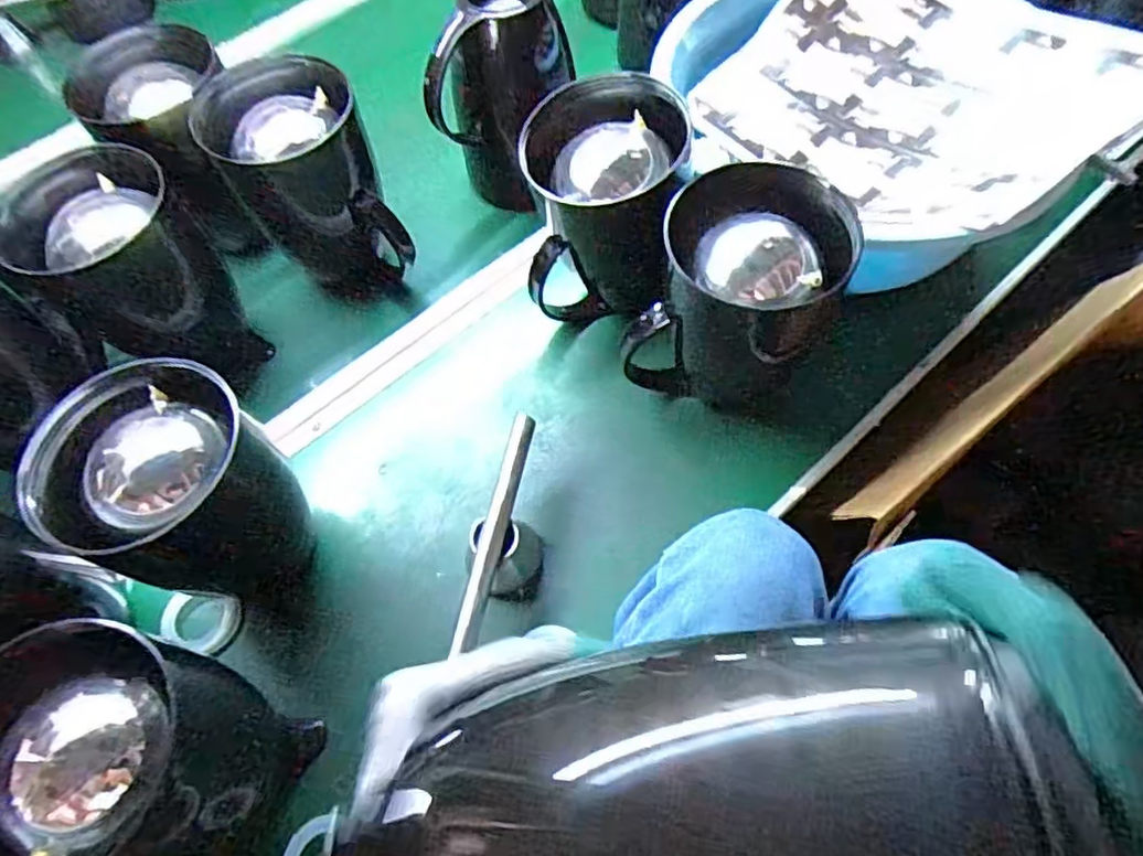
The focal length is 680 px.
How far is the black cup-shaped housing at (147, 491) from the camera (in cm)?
48.2
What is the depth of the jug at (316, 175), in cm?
61.4
